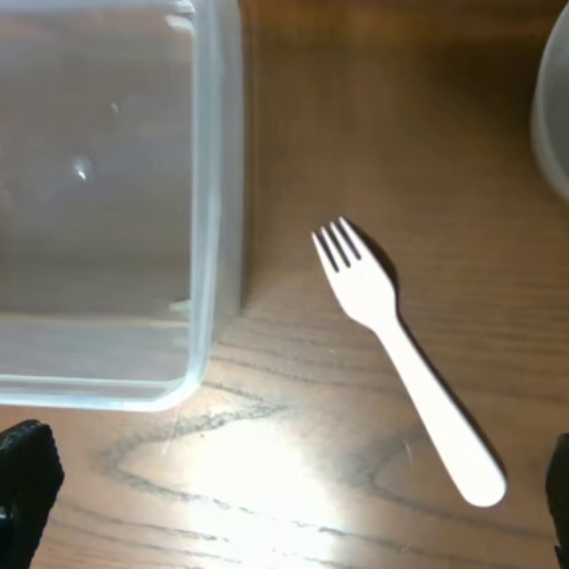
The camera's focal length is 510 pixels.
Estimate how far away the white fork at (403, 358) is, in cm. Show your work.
Physical size ~ 15.9 cm
Opposite edges: (327, 228), (489, 505)
Size in pixels = sqrt((489 - 327)**2 + (505 - 228)**2) = 321 px
Distance from the camera = focal length * physical size / size in pixels = 510 * 15.9 / 321 = 25.3 cm
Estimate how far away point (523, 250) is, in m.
0.24
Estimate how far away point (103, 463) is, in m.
0.28
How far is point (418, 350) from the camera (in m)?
0.25
